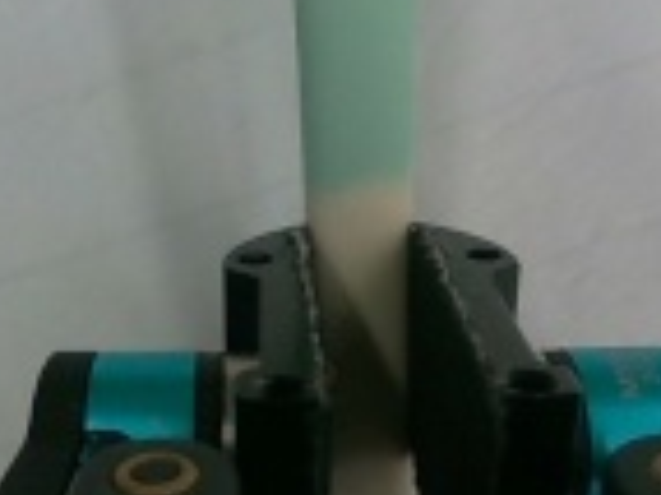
Along the camera's viewing axis, point column 580, row 316 is 5.1 inches out.
From point column 145, row 279 to point column 580, row 316 it is 2.2 inches.
Going straight from point column 284, row 400 to point column 617, row 238 covers 2.8 inches.
The estimated depth of point column 644, row 326 from the camera is 5.1 inches.
The scene depth at point column 617, row 238 is 5.1 inches.
